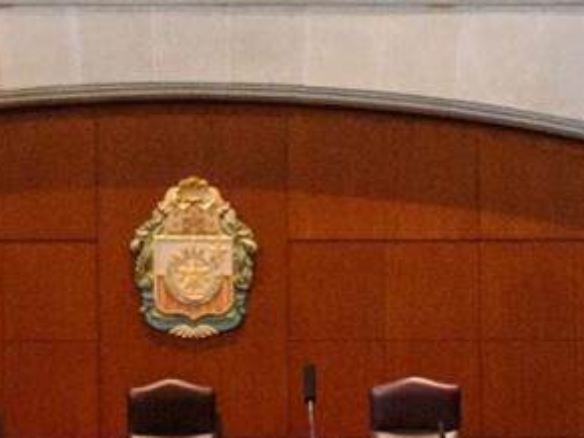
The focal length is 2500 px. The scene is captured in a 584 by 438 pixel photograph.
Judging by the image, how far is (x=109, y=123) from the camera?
44.7 feet

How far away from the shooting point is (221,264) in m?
13.5

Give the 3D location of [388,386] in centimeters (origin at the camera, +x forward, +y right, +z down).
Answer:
(1260, 48, 84)

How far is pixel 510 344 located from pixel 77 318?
2363 mm

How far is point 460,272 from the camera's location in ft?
44.8

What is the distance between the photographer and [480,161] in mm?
13730

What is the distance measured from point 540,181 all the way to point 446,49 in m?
0.90

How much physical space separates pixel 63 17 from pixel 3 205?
1.08 metres

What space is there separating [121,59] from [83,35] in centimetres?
24

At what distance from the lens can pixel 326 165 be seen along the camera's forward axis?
13.7 m

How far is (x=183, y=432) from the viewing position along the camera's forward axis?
12.4 meters

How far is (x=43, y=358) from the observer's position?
533 inches

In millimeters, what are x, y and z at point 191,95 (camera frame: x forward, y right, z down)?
(13579, -547, -672)

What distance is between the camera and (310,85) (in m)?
13.5

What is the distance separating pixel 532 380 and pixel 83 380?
2.44 metres

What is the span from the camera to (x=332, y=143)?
13.7 m

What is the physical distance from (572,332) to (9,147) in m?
3.23

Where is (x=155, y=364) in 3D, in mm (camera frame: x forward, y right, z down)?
(13559, -741, 790)
